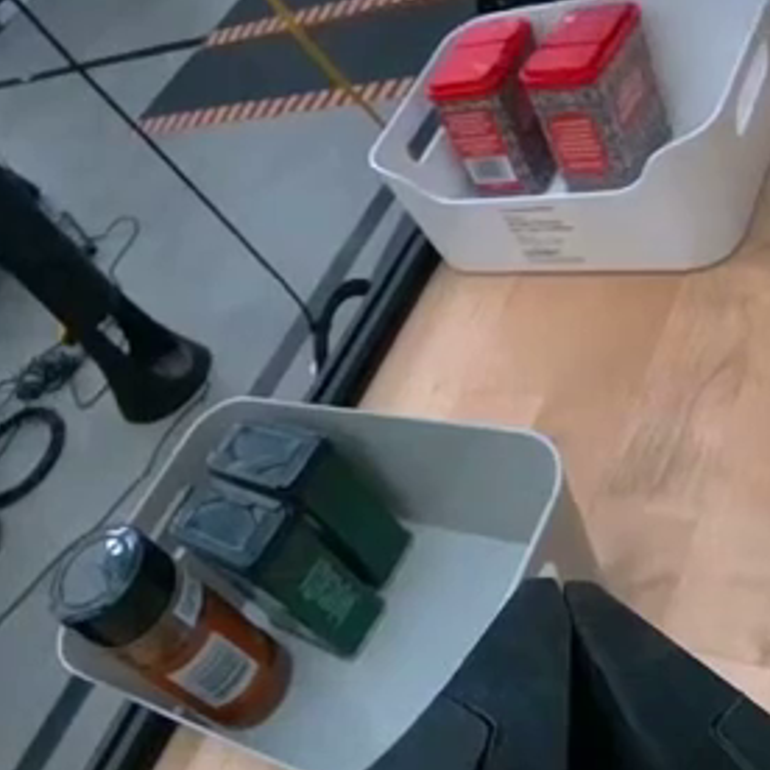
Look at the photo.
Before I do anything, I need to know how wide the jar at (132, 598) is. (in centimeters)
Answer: 4.0 cm
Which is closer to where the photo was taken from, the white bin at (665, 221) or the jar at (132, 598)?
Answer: the jar
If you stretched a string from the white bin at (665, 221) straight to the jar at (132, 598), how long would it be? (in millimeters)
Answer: 291 mm
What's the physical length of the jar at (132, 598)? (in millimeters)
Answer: 111 mm
